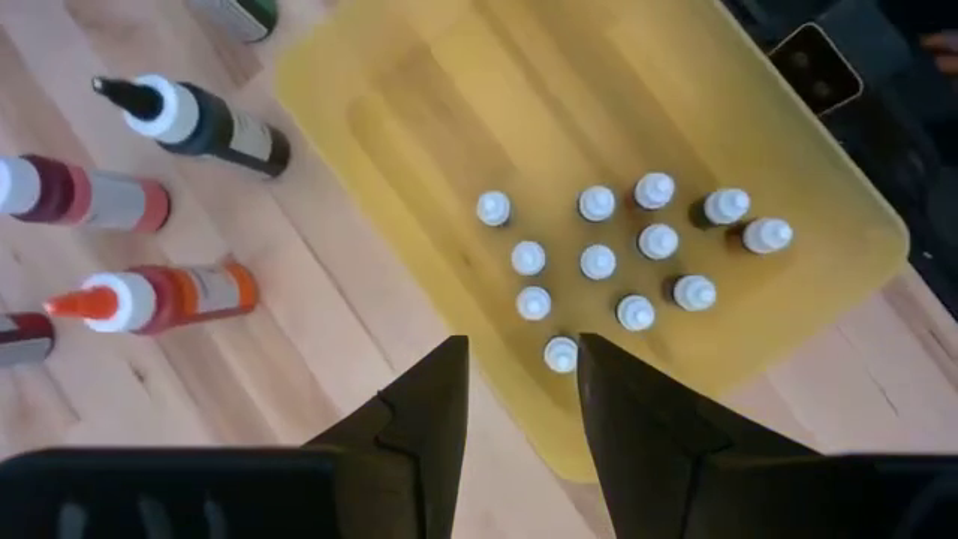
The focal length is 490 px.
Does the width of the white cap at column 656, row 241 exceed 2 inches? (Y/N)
N
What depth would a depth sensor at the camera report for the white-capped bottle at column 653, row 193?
Along the camera's viewing axis, the white-capped bottle at column 653, row 193 is 9.4 inches out.
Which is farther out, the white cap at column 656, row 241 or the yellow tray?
Comparing the yellow tray and the white cap at column 656, row 241, the more distant object is the yellow tray.
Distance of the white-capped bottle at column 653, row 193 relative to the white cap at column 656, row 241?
Between the white cap at column 656, row 241 and the white-capped bottle at column 653, row 193, the distance is 0.9 inches.
